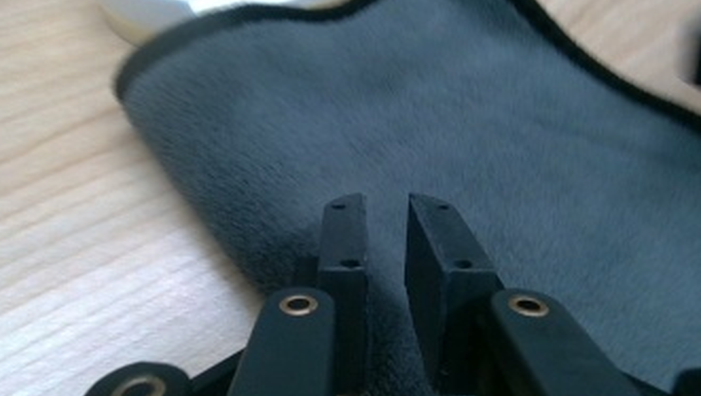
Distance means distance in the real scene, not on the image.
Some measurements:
The Euclidean distance from point (166, 339) to point (562, 331) measures 0.098 m.
The camera sees point (562, 331) at a depth of 0.062 m.
Point (522, 123) appears at a camera distance of 0.181 m.
Point (100, 282) has a depth from the camera of 0.124 m.
From the camera's viewpoint, the farther of point (303, 299) and point (166, 339) is point (166, 339).
Point (195, 325) lies at roughly 0.123 m from the camera.
The z-distance from the camera to point (522, 227) is 0.149 m.
